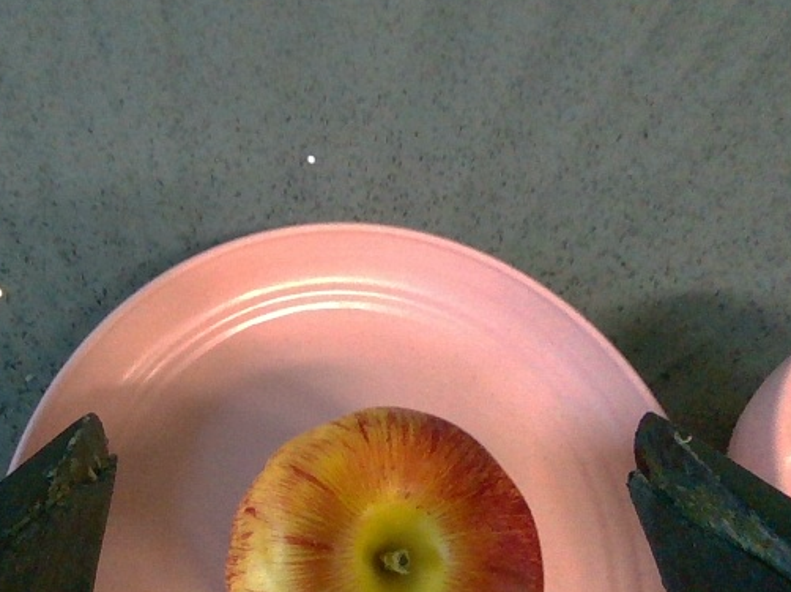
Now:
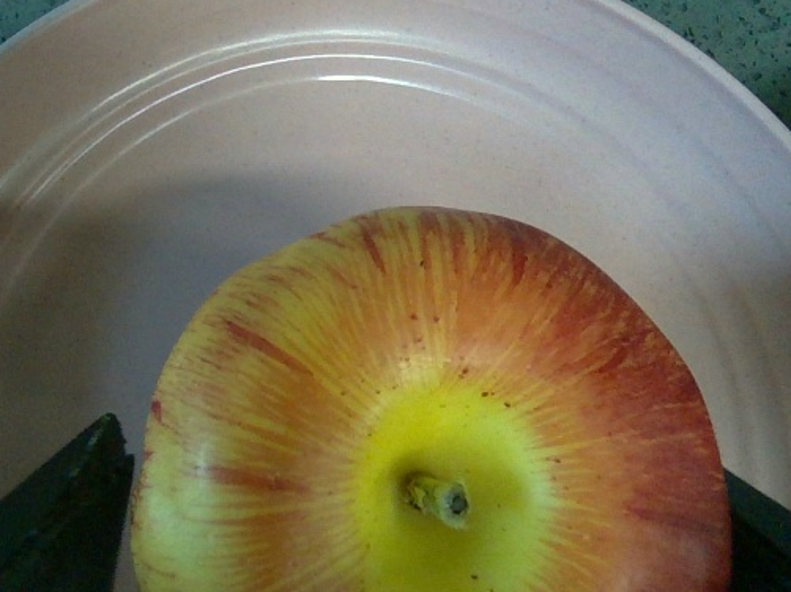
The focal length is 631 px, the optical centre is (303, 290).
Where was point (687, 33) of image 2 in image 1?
[572, 280]
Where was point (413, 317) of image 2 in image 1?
[382, 467]
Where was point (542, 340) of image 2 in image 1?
[445, 481]
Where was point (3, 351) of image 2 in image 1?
[124, 477]
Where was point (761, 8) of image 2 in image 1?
[622, 262]
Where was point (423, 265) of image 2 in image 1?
[388, 441]
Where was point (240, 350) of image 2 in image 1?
[300, 480]
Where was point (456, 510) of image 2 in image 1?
[401, 564]
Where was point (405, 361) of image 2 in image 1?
[378, 488]
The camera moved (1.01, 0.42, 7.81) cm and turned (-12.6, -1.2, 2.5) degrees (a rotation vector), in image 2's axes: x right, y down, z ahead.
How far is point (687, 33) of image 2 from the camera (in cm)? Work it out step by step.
Same point in image 1: (572, 280)
Lens distortion: small
With the camera's turn undone = (572, 280) rotated by (12.6, 1.2, -2.5) degrees = (593, 125)
Shift in x = 593 - 687 = -94 px
Pixels from centre = 593 - 303 = 290 px
Depth = (focal length * move right - pixels from centre * move ahead) / shift = (631 * 1.01 - 290 * 7.81) / (-94) = (637.31 - 2264.9) / (-94) = -1627.59 / (-94) = 17.3 cm
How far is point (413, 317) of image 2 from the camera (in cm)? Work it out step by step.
Same point in image 1: (382, 467)
Lens distortion: small
With the camera's turn undone = (382, 467) rotated by (12.6, 1.2, -2.5) degrees = (397, 320)
Shift in x = 397 - 413 = -16 px
Pixels from centre = 397 - 303 = 94 px
Depth = (focal length * move right - pixels from centre * move ahead) / shift = (631 * 1.01 - 94 * 7.81) / (-16) = (637.31 - 734.14) / (-16) = -96.83 / (-16) = 6.1 cm
